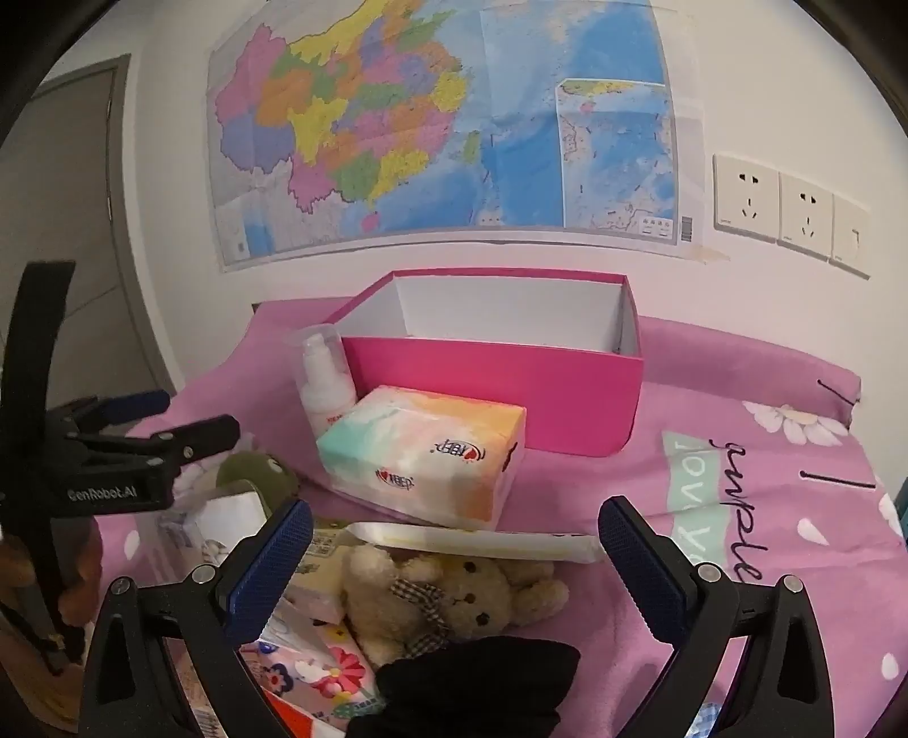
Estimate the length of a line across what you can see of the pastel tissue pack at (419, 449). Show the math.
Physical span ~ 9.0 cm
Edge pixels: (409, 515), (428, 392)
Span in the image = sqrt((428 - 409)**2 + (515 - 392)**2) = 124 px
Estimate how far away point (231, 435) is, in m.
0.155
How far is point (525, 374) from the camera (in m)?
0.236
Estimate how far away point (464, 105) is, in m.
0.309
